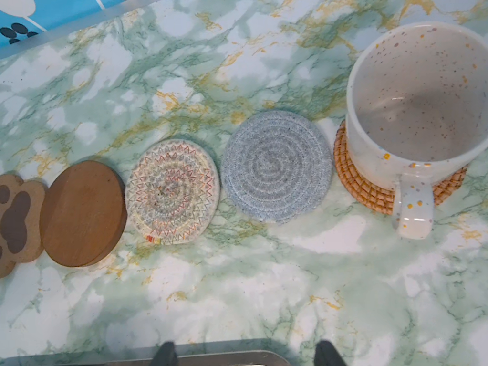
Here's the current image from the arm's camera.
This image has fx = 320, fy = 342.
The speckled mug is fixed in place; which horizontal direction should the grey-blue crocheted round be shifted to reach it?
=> right
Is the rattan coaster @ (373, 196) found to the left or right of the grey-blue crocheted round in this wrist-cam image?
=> right
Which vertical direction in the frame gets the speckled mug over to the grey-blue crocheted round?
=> down
